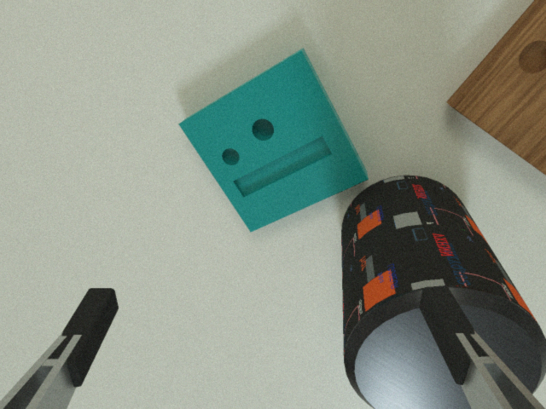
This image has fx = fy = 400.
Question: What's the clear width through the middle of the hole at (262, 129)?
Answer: about 1.2 cm

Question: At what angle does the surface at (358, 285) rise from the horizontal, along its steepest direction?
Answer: about 90 degrees

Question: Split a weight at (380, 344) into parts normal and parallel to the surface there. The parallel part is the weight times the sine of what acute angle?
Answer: about 0 degrees

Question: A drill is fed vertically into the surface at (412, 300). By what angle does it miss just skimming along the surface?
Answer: about 45 degrees

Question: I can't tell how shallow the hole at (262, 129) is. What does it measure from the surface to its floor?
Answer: about 0.9 cm

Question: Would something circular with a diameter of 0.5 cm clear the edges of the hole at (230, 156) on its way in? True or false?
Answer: true

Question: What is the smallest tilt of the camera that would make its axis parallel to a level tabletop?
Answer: about 62 degrees

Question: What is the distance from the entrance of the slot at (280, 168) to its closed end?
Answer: about 0.3 cm

